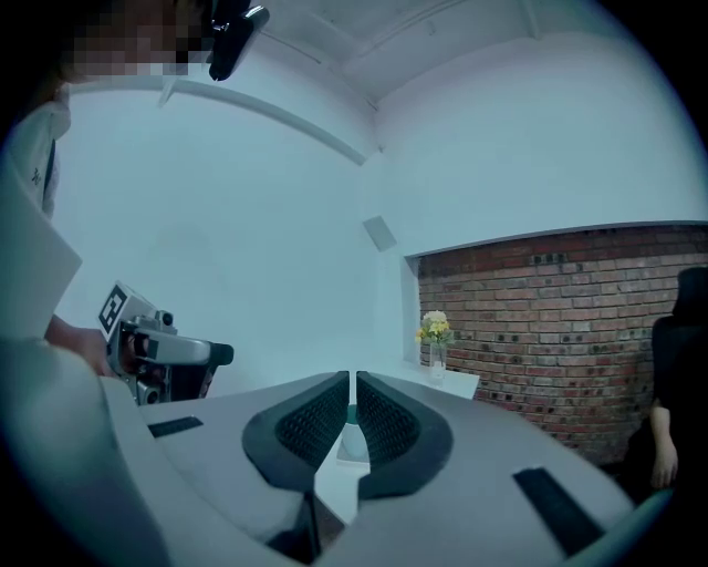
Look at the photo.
**From where this photo was taken, how far away is the spot at pixel (483,241)?**
Depth: 70.3 centimetres.

**Depth of the spot at pixel (402,256) from the viewer?**
Estimated at 101.9 centimetres.

**What's the camera's distance to the spot at pixel (249,327)?**
Close to 55.4 centimetres.

**Estimate the distance between the camera and the spot at pixel (392,296).**
About 101.3 centimetres.

